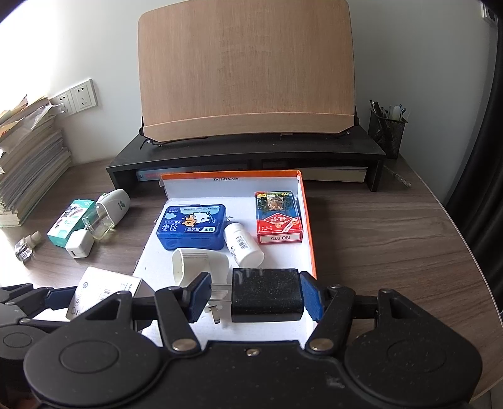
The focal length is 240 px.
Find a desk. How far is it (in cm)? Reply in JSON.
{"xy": [393, 252], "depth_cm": 28.2}
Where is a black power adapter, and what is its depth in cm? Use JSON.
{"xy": [266, 294], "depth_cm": 12.5}
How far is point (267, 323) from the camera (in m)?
0.229
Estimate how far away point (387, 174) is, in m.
0.419
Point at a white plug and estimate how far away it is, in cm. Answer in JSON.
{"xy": [196, 263], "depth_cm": 22.4}
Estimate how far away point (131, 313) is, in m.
0.073
